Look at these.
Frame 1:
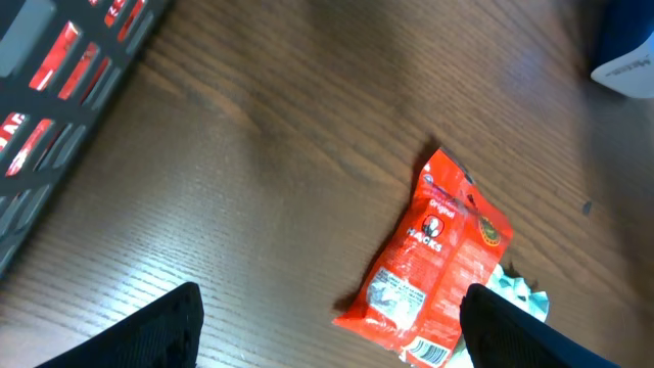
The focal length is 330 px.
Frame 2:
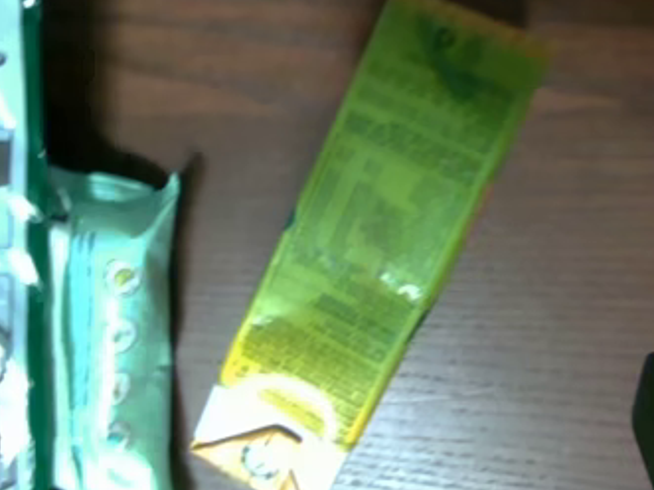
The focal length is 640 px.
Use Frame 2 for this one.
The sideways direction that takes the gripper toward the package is right.
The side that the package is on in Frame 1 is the left.
